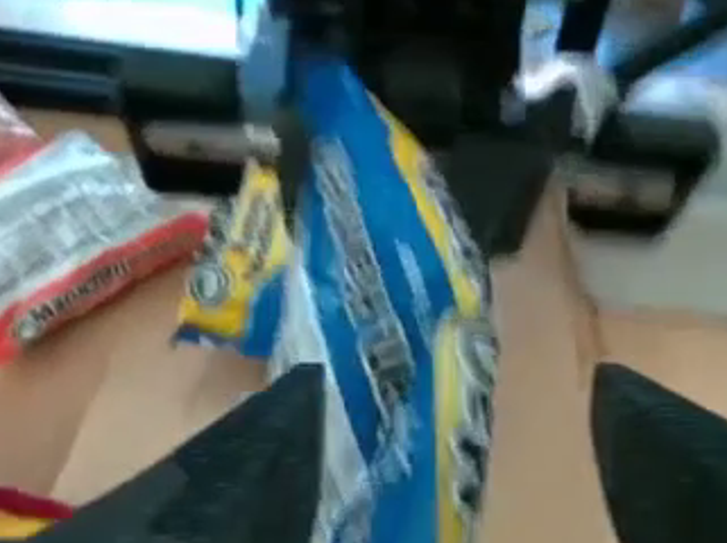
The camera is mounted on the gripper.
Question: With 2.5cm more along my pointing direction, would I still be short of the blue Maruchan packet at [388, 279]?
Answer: Yes.

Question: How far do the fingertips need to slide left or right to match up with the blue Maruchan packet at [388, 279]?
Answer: Left: 1.0cm.

